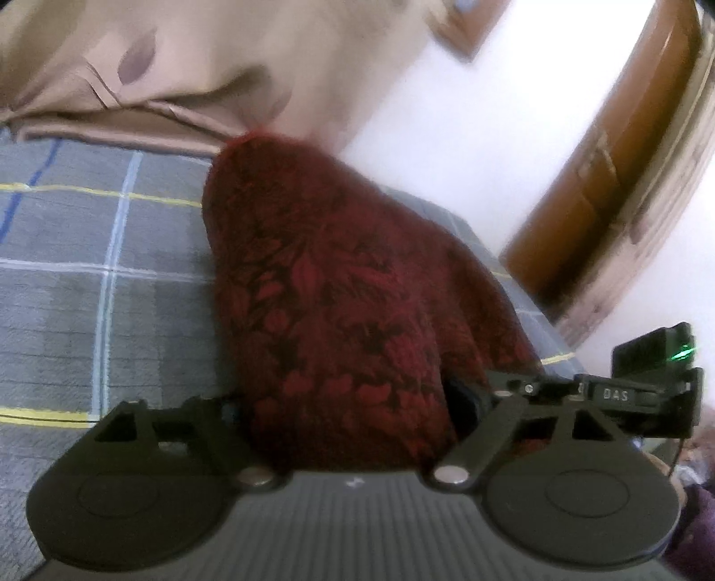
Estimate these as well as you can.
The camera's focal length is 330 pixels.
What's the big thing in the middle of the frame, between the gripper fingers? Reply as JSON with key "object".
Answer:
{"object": "dark red bundled fabric with a leaf pattern"}
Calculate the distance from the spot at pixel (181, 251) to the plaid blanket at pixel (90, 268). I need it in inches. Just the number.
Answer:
2.9
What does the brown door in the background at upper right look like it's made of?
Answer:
It looks like wood.
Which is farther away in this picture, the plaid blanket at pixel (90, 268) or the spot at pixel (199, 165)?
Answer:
spot at pixel (199, 165)
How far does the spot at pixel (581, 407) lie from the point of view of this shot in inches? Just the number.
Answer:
3.1
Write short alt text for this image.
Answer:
A black gripper at a bundle of dark red leaf-patterned fabric on a grey plaid bed cover.
